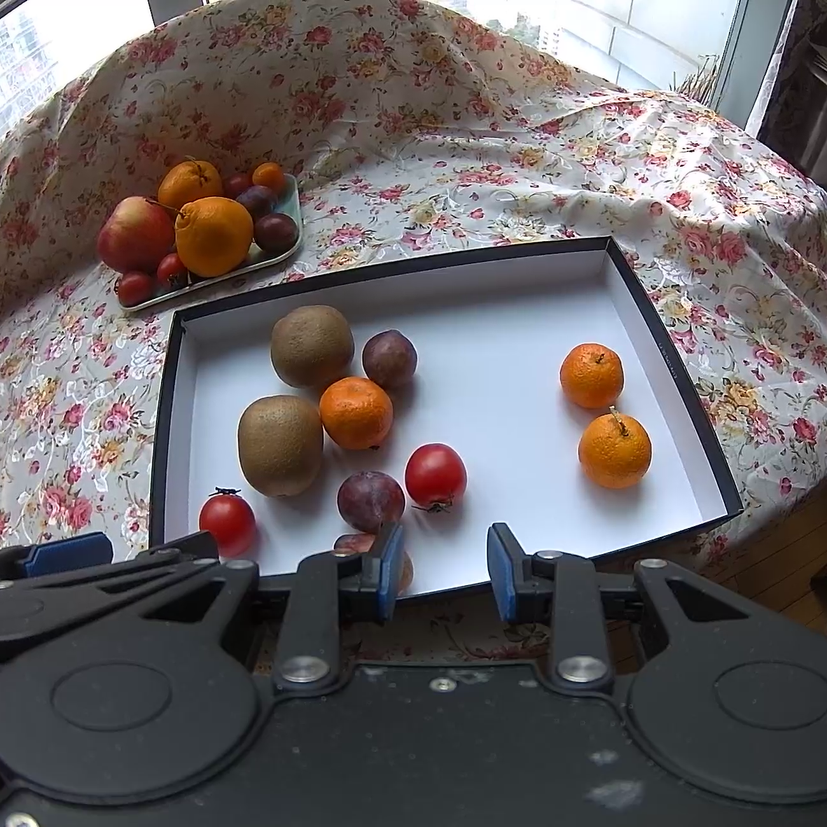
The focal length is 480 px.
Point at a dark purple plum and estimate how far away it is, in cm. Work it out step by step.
Location: (371, 500)
Edge pixels: (342, 517), (397, 483)
Size in the image = √((397 - 342)² + (517 - 483)²) = 65 px
Actual size ≈ 3.4 cm
Distance from the camera = focal length × actual size / size in the image = 480 × 3.4 / 65 = 25.1 cm
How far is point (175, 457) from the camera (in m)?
0.27
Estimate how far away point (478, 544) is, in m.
0.26
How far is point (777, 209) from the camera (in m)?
0.32
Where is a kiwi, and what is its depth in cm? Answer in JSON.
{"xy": [279, 429], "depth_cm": 24.4}
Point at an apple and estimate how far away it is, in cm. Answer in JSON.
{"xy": [138, 233], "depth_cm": 32.5}
